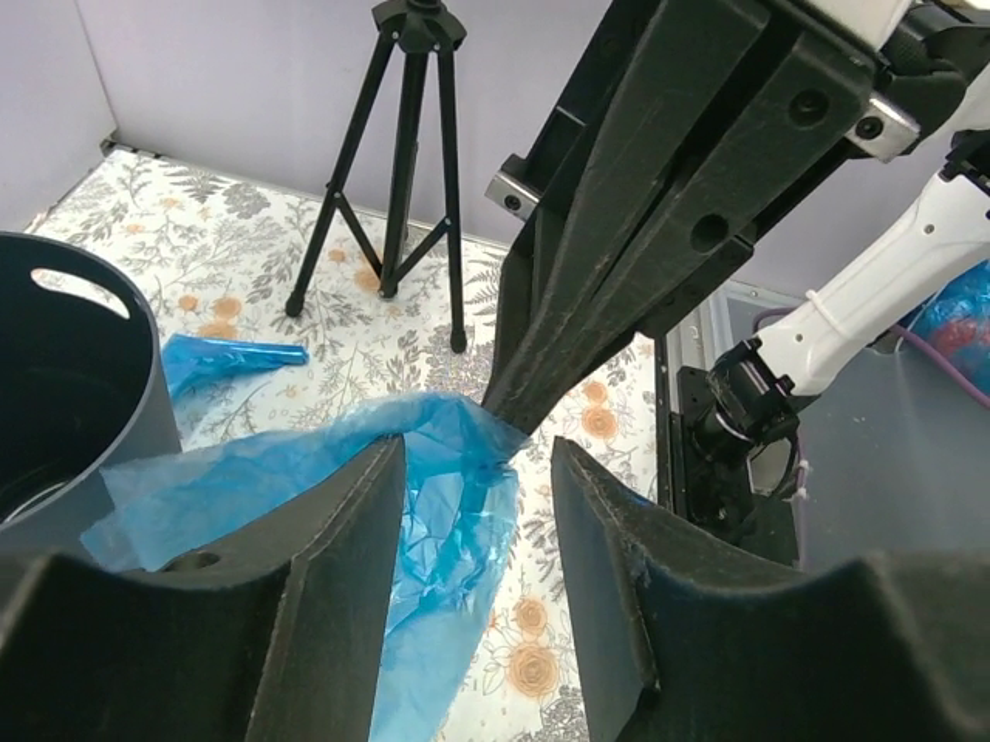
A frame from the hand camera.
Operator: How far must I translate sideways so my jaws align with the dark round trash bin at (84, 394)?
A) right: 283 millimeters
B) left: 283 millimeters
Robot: B
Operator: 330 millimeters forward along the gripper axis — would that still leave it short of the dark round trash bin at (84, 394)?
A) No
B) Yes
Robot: A
